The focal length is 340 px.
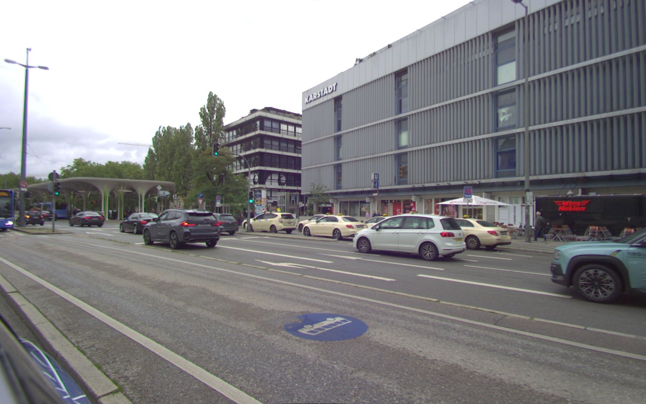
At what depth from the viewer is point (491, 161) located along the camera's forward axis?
29905 mm

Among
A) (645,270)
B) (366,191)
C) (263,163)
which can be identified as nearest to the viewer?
(645,270)

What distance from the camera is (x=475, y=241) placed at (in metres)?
11.0

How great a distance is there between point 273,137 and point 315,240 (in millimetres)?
54200

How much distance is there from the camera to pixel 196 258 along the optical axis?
10.4 meters

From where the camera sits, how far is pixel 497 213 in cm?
3105

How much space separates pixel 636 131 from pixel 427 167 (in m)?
16.3

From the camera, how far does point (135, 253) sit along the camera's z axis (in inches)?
461

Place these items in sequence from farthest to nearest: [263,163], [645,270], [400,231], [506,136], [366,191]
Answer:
1. [263,163]
2. [366,191]
3. [506,136]
4. [400,231]
5. [645,270]

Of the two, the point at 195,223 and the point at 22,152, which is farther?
the point at 22,152

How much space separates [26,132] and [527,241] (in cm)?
4164

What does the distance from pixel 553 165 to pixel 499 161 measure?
4192 mm

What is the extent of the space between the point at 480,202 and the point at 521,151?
773 cm

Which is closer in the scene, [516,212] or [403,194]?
[516,212]

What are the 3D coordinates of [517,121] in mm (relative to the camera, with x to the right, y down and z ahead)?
(16795, -6526, 28282)

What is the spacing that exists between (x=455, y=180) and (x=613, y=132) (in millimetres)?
12189

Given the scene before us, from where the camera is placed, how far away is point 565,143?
2543cm

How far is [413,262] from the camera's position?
11.4 meters

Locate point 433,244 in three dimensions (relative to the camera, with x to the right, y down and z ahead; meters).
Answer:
(3.83, 1.42, 11.15)

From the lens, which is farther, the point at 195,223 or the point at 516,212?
the point at 516,212

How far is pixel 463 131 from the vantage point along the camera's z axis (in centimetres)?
3237

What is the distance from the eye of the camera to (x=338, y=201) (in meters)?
49.4

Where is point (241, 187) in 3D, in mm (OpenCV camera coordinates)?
(-9481, -1584, 41562)
